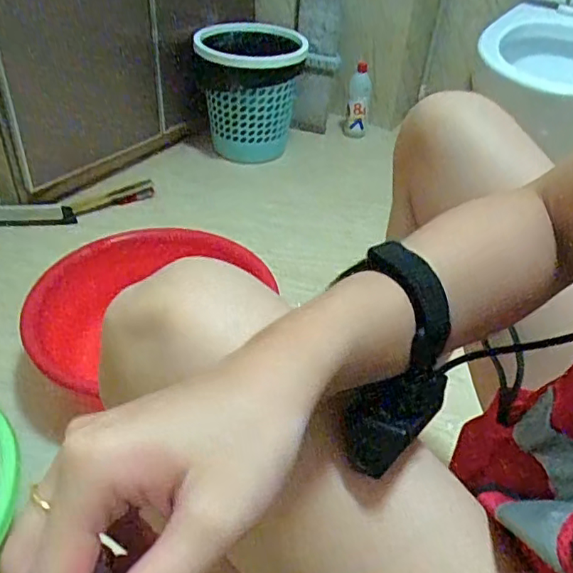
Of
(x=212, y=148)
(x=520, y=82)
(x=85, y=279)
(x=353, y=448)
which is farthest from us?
(x=212, y=148)

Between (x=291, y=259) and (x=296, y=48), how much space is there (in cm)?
55.0

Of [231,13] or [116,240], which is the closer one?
[116,240]

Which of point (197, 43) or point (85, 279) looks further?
point (197, 43)

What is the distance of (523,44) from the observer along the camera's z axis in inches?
41.75

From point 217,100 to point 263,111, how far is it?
0.123 metres

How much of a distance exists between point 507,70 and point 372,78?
458 millimetres

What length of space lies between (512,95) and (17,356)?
3.167 ft

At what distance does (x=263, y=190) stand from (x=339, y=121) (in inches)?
14.49

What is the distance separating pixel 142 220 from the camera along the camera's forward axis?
1.249m

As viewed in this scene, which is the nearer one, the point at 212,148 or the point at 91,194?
the point at 91,194

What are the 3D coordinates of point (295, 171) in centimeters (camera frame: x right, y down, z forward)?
(2.2, -28.6, 140.3)

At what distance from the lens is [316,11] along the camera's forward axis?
4.134 feet

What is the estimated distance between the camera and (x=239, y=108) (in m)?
1.286

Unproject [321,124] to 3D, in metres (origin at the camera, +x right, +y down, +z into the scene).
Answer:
(0.092, -0.423, 1.466)

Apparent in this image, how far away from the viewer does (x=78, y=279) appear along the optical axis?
899 mm

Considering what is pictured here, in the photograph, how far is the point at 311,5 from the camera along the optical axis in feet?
4.079

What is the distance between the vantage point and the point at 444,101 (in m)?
0.535

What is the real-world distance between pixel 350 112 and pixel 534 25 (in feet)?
1.662

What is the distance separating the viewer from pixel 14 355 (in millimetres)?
827

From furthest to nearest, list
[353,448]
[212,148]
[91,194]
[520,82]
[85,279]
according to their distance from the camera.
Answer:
[212,148]
[91,194]
[520,82]
[85,279]
[353,448]

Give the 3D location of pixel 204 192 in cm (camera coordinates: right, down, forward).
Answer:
(-18.3, -20.9, 125.1)

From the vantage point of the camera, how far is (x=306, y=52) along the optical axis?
133.5 cm
